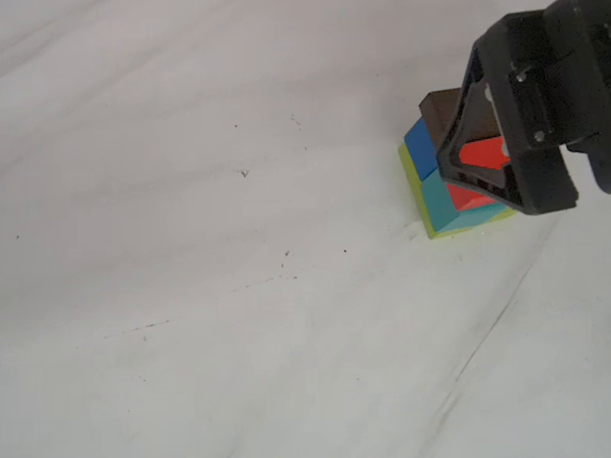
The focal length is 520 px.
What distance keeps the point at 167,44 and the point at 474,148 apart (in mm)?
198

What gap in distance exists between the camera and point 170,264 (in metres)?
0.288

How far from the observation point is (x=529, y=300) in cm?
33.8

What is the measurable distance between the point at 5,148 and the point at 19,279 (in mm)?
72

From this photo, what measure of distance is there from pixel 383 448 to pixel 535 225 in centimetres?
16.9

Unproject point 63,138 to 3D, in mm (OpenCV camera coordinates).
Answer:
(-142, -50, 292)

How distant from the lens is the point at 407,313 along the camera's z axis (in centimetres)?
31.5

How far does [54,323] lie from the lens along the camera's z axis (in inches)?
10.37

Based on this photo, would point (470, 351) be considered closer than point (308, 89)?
Yes

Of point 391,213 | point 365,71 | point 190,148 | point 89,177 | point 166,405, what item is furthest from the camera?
point 365,71

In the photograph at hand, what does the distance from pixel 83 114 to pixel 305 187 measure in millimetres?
139

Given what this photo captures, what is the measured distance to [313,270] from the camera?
1.009ft

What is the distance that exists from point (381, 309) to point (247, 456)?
4.16 inches

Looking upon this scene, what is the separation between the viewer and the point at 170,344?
0.275 metres

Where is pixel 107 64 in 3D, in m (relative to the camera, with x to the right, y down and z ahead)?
(-0.124, -0.097, 0.313)

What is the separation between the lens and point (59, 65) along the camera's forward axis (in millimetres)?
304

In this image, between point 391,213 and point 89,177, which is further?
point 391,213

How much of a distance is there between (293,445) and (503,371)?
0.131 meters

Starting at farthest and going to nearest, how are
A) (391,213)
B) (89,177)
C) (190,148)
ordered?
1. (391,213)
2. (190,148)
3. (89,177)

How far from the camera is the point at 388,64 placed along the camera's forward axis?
1.197 feet

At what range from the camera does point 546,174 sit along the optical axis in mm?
199

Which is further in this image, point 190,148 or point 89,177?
point 190,148

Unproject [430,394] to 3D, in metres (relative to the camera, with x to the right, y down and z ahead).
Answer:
(0.068, 0.085, 0.304)
